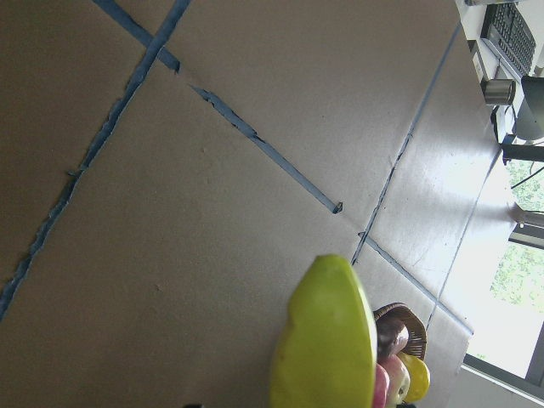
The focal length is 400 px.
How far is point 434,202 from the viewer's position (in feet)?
2.42

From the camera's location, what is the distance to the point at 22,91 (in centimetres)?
24.0

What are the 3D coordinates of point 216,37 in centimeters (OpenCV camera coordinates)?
(-4.7, -14.0, 32.9)

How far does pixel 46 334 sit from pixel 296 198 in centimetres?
27.1

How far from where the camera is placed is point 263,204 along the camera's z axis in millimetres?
412

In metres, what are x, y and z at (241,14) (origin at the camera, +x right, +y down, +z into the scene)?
(-0.027, -0.167, 0.342)

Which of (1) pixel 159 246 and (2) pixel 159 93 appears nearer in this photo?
(2) pixel 159 93

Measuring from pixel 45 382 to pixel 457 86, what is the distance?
0.73m

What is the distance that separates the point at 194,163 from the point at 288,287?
208 millimetres

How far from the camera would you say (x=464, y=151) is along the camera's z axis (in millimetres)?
792

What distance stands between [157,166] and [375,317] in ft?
1.30

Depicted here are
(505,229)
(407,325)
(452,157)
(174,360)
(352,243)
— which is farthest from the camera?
(505,229)

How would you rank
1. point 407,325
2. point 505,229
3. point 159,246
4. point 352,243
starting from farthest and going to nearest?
point 505,229
point 407,325
point 352,243
point 159,246

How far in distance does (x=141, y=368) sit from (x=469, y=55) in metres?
0.72

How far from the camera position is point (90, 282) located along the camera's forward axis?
0.974 ft

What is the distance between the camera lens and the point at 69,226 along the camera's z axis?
0.28 m

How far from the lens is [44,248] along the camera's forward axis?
0.27 m

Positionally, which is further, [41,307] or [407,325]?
[407,325]

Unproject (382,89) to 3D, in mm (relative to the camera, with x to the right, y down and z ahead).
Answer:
(146, -155, 526)

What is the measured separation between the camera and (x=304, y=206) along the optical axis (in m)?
0.46

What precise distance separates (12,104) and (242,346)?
0.32 metres

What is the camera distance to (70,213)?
0.907 feet

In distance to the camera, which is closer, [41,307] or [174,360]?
[41,307]
